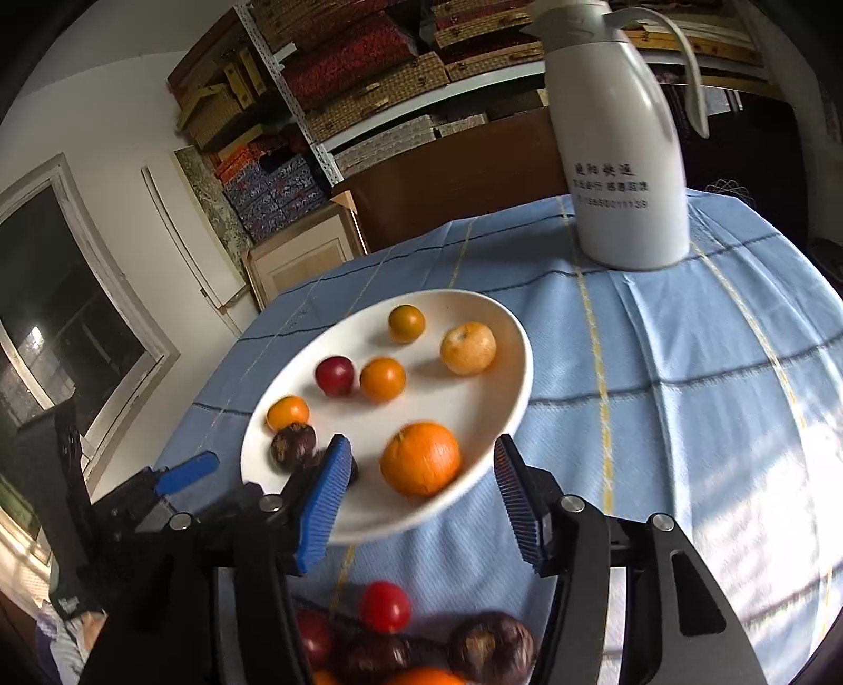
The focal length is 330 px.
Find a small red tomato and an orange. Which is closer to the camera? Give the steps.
Small red tomato: pixel (384, 605), depth ≈ 12.9 cm
Orange: pixel (420, 462), depth ≈ 16.5 cm
Compare the depths: 12.9 < 16.5
Answer: small red tomato
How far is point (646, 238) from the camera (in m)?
0.24
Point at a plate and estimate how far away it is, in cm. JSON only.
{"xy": [478, 408], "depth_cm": 22.4}
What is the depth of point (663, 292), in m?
0.23
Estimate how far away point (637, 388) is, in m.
0.18
